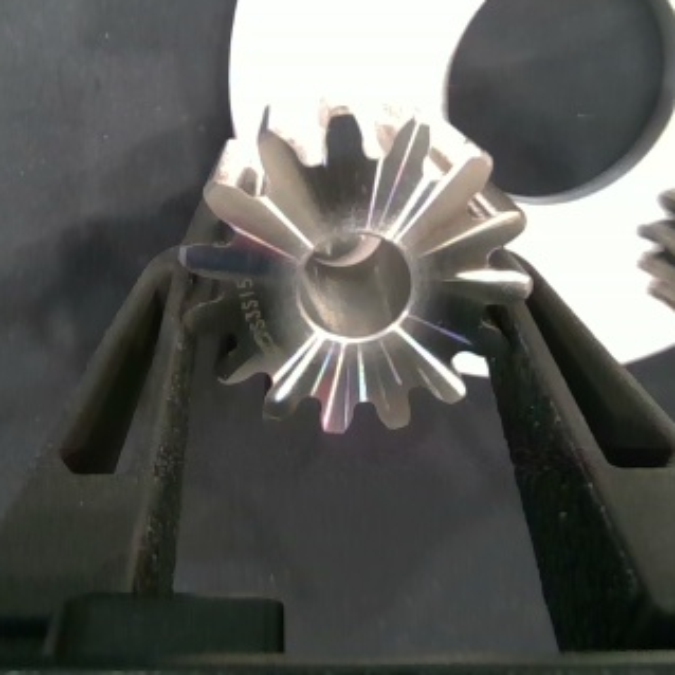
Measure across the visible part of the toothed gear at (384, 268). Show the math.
True size ≈ 4.9 cm
Edges: (189, 268), (521, 268)
Apparent size = 521 − 189 = 332 px
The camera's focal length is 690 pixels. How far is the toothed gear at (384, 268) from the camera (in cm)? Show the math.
Distance = focal length × true size ÷ apparent size = 690 × 4.9 ÷ 332 = 10.2 cm
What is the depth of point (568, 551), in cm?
8.2
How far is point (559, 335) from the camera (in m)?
0.097
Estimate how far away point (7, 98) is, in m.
0.148
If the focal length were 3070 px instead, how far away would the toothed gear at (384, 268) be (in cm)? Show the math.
Distance = focal length × true size ÷ apparent size = 3070 × 4.9 ÷ 332 = 45.3 cm
